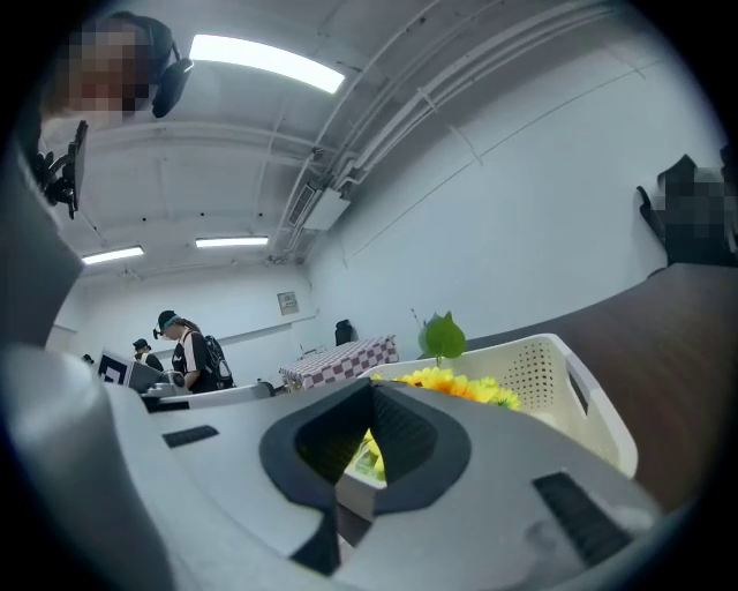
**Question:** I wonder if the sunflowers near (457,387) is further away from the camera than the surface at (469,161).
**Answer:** No.

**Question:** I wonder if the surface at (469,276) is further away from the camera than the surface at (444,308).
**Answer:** No.

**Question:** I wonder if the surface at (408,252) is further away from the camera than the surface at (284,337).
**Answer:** No.

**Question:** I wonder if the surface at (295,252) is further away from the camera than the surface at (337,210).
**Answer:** Yes.

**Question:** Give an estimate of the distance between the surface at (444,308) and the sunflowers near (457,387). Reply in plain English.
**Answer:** I'd say 1.89 m.

